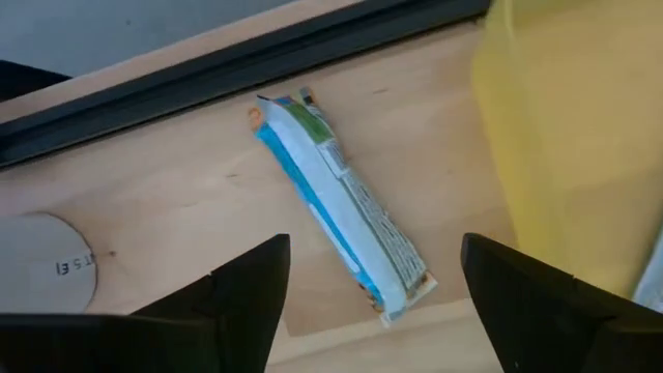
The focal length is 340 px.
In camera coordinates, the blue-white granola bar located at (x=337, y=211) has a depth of 6.6in.
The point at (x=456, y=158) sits 7.2in from the camera.
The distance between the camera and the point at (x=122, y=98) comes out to 6.9in.
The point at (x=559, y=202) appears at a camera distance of 7.1in.
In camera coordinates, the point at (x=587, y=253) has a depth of 7.2in.
